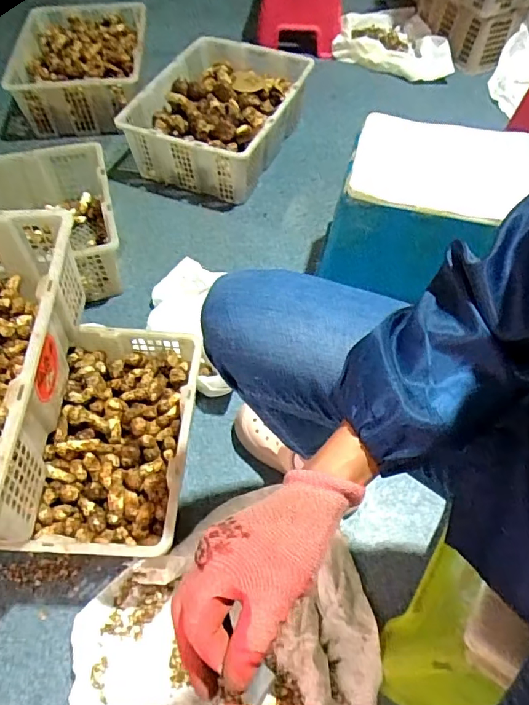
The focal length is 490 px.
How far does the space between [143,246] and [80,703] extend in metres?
0.855

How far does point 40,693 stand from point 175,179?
106.7 centimetres

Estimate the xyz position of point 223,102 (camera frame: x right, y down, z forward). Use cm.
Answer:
(-10.6, -64.8, 126.9)

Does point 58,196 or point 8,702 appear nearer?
point 8,702

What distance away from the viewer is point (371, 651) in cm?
69.5

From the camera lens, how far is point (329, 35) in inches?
64.19

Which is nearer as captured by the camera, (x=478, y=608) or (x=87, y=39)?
(x=478, y=608)

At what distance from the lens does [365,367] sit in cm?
36.3

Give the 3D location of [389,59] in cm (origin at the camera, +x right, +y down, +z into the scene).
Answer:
(39.0, -91.7, 153.6)

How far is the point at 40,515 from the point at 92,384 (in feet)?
0.668

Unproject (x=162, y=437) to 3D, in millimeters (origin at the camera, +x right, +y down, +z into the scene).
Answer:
(-159, 133, 768)

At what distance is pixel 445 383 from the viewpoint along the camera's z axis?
0.347 metres

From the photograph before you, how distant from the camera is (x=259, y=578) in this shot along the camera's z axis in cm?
30.7

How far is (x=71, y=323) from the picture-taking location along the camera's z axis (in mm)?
777

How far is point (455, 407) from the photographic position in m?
0.336

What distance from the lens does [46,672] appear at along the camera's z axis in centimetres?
68.9

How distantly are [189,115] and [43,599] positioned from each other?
111.4cm

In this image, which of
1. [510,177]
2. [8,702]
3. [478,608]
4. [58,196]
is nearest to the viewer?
[478,608]

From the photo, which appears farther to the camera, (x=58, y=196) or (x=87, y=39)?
(x=87, y=39)

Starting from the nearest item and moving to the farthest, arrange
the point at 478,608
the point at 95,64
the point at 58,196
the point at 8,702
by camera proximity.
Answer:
the point at 478,608 < the point at 8,702 < the point at 58,196 < the point at 95,64

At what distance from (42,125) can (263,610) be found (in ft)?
4.717

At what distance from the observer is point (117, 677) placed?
2.239 ft

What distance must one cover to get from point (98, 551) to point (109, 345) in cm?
34.0
